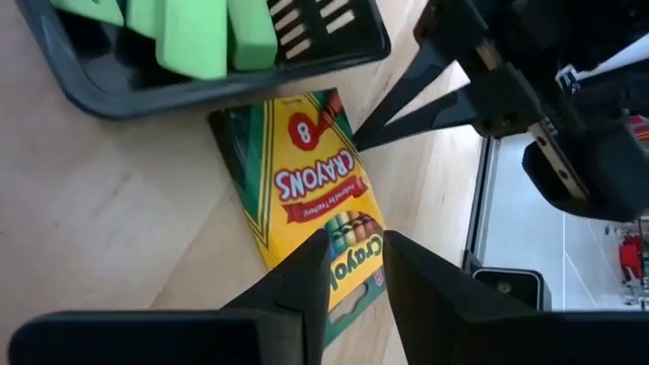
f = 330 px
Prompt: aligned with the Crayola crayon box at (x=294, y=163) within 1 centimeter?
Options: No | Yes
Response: No

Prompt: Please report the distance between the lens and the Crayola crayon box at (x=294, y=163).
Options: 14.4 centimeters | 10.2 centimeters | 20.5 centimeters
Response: 14.4 centimeters

